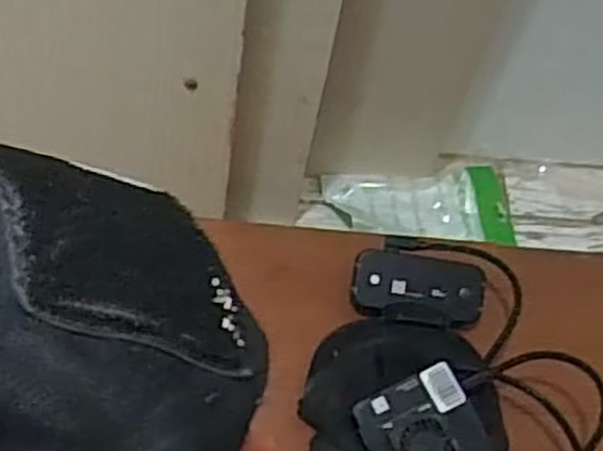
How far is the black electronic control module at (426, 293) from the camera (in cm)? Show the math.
Edge pixels: (352, 278), (484, 298)
Physical size: about 10.8 cm
Size in the image = sqrt((484 - 352)^2 + (298 - 278)^2) = 134 px
Focal length: about 820 px
Depth = focal length * physical size / size in the image = 820 * 10.8 / 134 = 66.1 cm
